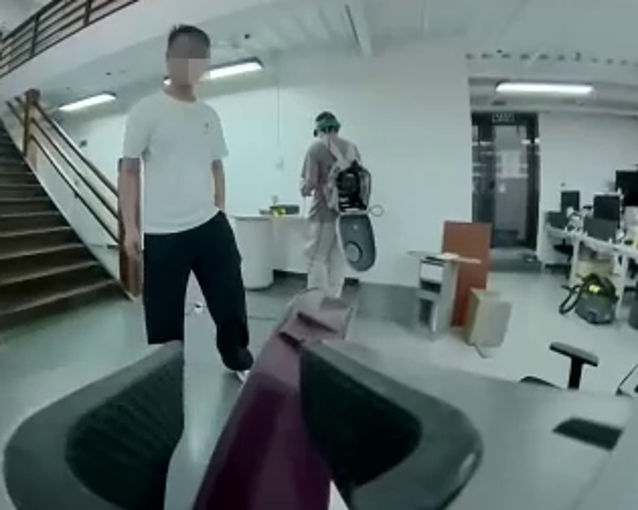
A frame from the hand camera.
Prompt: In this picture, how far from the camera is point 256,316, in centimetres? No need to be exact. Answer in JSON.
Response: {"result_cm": 242}

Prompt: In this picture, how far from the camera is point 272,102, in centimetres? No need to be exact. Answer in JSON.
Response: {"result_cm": 308}

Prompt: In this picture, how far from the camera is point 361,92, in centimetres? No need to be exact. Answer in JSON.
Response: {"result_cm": 289}

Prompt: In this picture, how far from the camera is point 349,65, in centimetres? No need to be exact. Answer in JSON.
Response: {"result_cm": 285}

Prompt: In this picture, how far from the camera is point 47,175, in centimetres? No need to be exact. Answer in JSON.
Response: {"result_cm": 262}

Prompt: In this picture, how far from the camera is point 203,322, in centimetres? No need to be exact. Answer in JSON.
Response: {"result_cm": 221}

